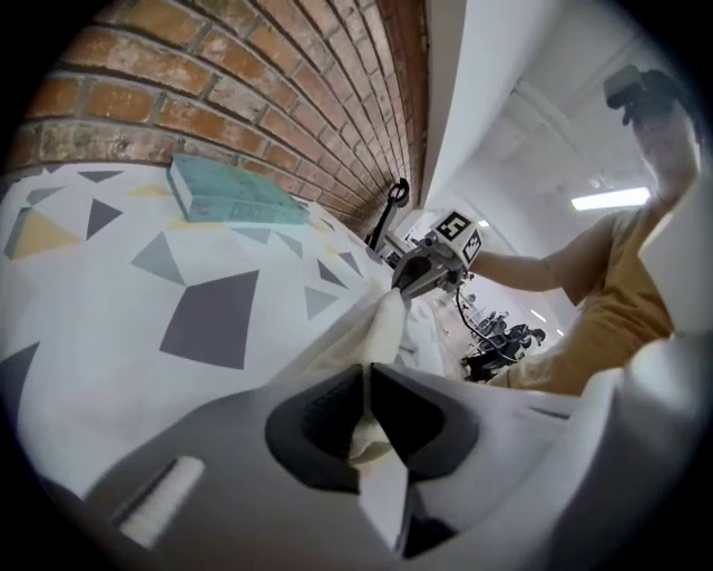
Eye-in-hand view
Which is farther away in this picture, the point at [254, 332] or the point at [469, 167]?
point at [469, 167]
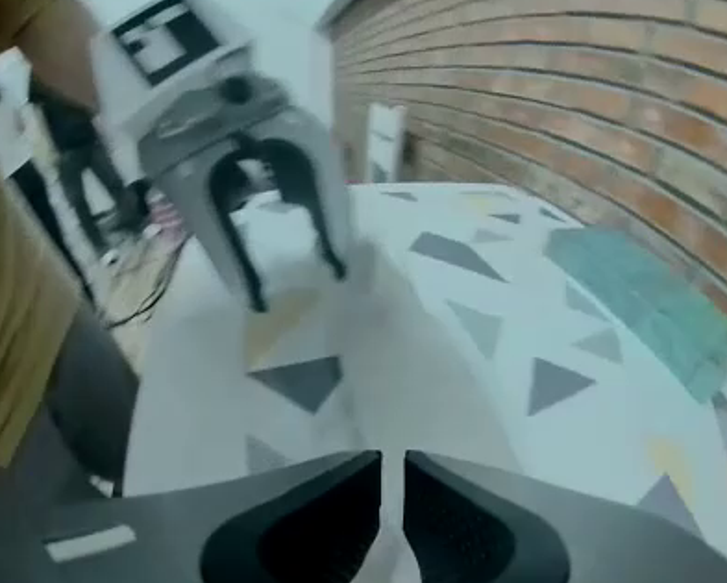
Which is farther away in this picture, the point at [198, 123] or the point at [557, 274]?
point at [557, 274]
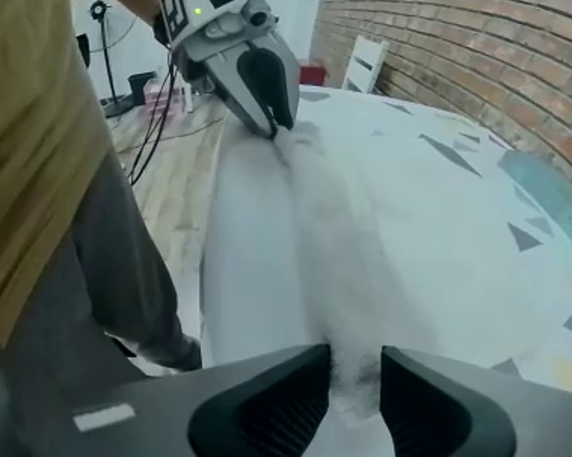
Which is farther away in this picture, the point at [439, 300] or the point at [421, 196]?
point at [421, 196]
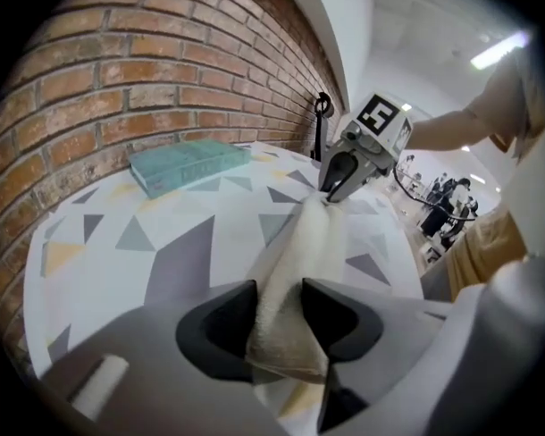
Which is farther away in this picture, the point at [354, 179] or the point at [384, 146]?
point at [354, 179]
